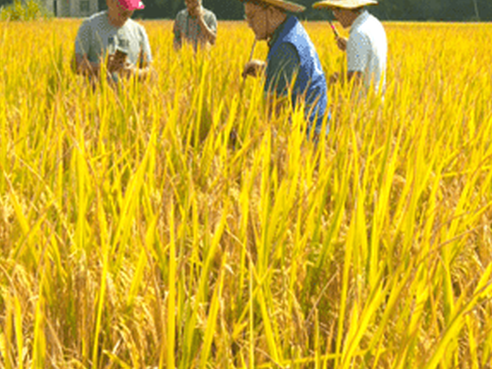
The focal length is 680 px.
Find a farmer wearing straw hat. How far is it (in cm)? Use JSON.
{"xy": [283, 48], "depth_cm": 316.5}
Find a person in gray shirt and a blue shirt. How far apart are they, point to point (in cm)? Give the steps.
Person in gray shirt: at (114, 36), depth ≈ 422.4 cm
Blue shirt: at (297, 72), depth ≈ 301.9 cm
Difference across the image ≈ 115.8 cm
Depth difference = 422.4 - 301.9 = 120.5 cm
Distance = sqrt(difference across the image^2 + depth difference^2) = sqrt(115.8^2 + 120.5^2) = 167.1 cm
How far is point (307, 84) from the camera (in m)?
3.144
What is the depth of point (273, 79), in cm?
316.1
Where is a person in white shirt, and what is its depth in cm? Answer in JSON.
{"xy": [359, 38], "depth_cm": 381.7}
